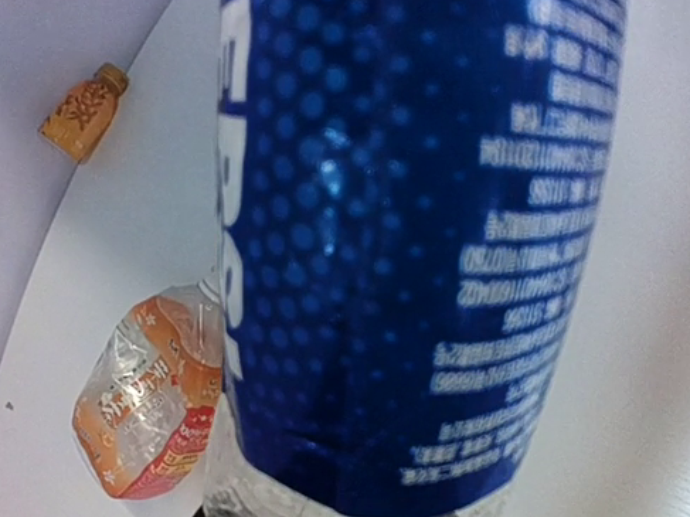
Between point (x=40, y=145) and point (x=112, y=36), what's the distance in centimetres? Answer in JSON. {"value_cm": 15.8}
Point (x=679, y=436) — depth in centimetres? Answer in JSON. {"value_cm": 22.8}
What's the camera's distance to point (x=629, y=207) in centimetres? Answer in JSON. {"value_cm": 27.2}
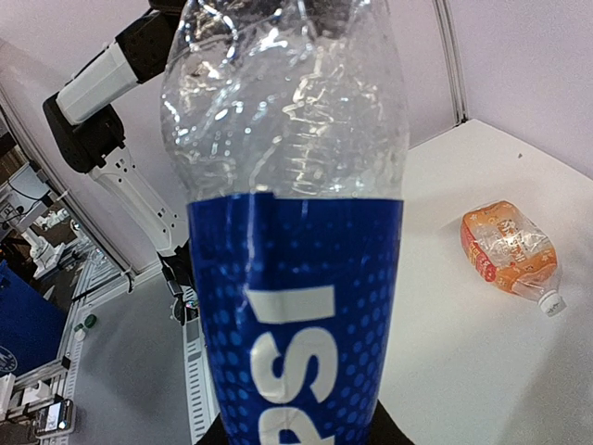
Between point (x=54, y=409) and point (x=109, y=342), what's the distance in centimetres? Answer in JSON. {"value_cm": 21.8}
Point (x=524, y=35) — depth in centimetres? Answer in JSON. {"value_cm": 45.3}
What's the camera's distance to point (x=109, y=342) in centimetres? Answer in JSON. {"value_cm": 61.3}
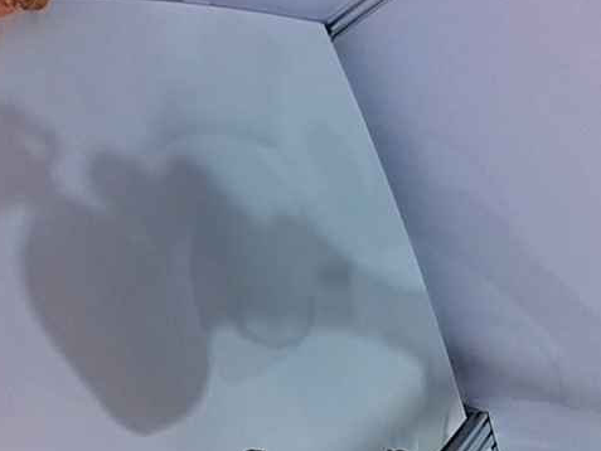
Between point (x=218, y=376) and point (x=188, y=166), what's the distance in centimetres? Answer in JSON. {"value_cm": 21.0}
Point (x=160, y=248) — depth in centimetres? Answer in JSON. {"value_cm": 38.5}
What's the camera's distance to point (x=343, y=78) in centimetres? Answer in JSON. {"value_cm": 65.1}
